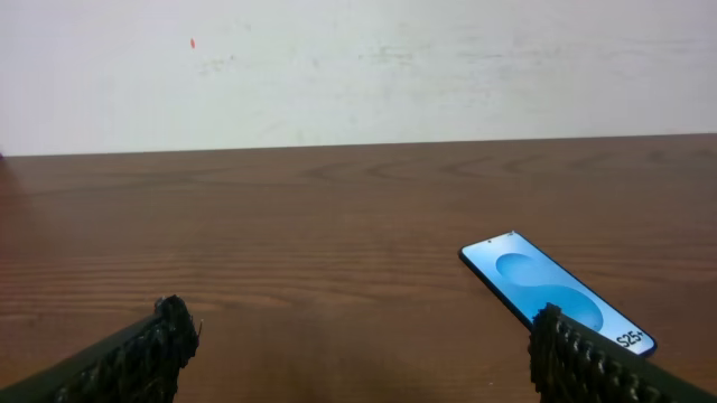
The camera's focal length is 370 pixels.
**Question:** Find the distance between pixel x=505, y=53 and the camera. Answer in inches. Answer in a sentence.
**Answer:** In camera coordinates, pixel x=505, y=53 has a depth of 21.4 in.

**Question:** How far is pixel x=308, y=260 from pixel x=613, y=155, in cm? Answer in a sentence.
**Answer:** The segment joining pixel x=308, y=260 and pixel x=613, y=155 has a length of 50.7 cm.

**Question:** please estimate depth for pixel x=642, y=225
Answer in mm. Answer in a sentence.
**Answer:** Pixel x=642, y=225 has a depth from the camera of 406 mm.

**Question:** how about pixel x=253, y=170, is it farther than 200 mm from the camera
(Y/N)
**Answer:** Y

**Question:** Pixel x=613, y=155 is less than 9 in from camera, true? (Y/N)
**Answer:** N

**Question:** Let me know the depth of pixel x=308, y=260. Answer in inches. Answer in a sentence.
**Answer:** The camera sees pixel x=308, y=260 at a depth of 14.4 in.

